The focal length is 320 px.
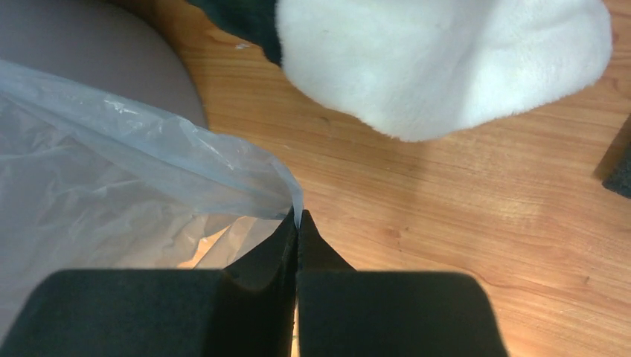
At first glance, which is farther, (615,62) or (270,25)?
(615,62)

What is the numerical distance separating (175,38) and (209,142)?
0.085 m

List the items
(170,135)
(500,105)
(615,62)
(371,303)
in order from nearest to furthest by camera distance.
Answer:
(371,303) < (500,105) < (615,62) < (170,135)

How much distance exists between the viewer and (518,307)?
0.175 m

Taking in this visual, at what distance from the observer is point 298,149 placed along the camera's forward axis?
197 millimetres

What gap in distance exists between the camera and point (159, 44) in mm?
201

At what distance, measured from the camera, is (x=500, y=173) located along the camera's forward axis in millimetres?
162

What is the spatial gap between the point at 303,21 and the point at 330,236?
0.143m

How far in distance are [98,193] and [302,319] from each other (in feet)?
0.726

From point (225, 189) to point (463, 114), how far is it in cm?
12.9

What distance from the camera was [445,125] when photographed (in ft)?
0.370

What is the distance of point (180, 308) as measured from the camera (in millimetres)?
31

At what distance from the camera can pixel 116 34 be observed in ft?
0.602

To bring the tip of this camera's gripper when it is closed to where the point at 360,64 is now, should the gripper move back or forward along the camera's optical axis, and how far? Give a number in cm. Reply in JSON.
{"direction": "back", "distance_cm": 5.6}

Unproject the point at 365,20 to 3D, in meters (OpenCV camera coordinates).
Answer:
(0.014, -0.040, 0.081)

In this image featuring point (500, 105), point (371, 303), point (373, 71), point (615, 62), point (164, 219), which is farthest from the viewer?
point (164, 219)

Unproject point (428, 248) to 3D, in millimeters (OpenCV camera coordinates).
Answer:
(67, 41, 185)

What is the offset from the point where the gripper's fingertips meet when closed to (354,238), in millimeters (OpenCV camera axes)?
(32, 19, 50)

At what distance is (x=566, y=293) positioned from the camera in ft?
0.541

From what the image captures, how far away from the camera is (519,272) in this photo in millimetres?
170

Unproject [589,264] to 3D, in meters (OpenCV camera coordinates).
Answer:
(0.138, 0.044, 0.158)

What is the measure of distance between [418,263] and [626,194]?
99 mm

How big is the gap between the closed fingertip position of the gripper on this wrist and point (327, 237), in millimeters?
62

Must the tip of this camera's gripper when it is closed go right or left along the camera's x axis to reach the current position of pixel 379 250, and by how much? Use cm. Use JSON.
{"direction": "right", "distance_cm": 4.7}

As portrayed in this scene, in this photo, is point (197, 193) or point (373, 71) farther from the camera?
point (197, 193)
